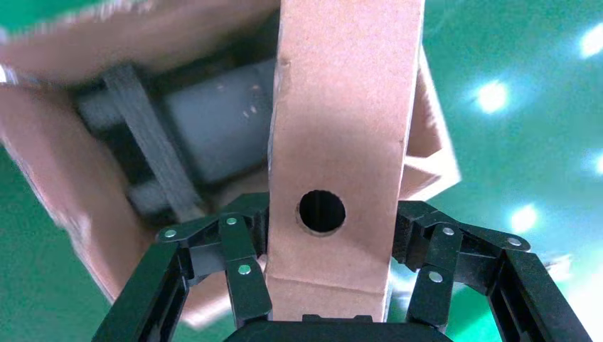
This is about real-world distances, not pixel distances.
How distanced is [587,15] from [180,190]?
36.32 inches

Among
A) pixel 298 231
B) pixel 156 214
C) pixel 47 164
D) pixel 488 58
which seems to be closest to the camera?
pixel 298 231

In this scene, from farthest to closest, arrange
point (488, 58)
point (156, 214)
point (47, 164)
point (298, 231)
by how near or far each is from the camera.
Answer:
point (488, 58), point (156, 214), point (47, 164), point (298, 231)

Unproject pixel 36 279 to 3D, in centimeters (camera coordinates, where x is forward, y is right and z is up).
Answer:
(53.7, -46.7, -18.4)

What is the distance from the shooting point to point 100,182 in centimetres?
39.9

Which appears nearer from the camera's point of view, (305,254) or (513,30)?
(305,254)

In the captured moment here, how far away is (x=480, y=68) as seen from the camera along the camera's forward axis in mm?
653

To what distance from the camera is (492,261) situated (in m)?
0.102

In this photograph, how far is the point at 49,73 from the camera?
13.51 inches

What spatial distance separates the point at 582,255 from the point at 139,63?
1123 mm

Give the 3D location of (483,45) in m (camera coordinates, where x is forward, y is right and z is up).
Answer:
(0.644, 0.376, 0.270)

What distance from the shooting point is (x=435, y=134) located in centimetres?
41.3

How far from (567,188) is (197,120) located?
2.907ft

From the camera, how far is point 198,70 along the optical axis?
0.566 m

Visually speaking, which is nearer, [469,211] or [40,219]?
[40,219]

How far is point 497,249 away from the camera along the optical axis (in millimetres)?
102

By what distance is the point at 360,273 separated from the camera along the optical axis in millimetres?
122

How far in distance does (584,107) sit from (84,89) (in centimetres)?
101.7

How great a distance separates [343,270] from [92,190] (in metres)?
0.369

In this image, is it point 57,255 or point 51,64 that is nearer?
point 51,64

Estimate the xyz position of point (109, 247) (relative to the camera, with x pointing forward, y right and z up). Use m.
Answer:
(0.367, -0.231, -0.087)

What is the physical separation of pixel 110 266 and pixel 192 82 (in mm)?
339

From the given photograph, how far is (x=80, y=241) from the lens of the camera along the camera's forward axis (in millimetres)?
322
